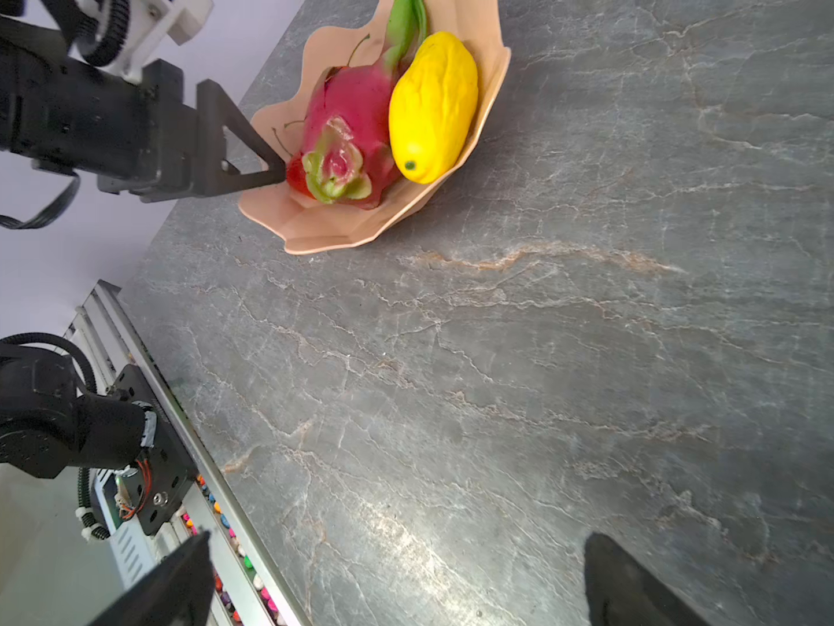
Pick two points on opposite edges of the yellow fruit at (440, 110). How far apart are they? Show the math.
Physical size ≈ 5.6 cm
Edges: (392, 93), (471, 121)
Apparent size = √((471 - 392)² + (121 - 93)²) = 84 px
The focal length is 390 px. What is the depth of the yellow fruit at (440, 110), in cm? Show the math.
Depth = focal length × physical size / apparent size = 390 × 5.6 / 84 = 26.0 cm
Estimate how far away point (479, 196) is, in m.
0.304
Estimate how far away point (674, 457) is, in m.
0.194
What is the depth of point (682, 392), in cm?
20.1
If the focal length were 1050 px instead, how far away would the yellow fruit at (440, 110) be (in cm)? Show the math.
Depth = focal length × physical size / apparent size = 1050 × 5.6 / 84 = 70.0 cm
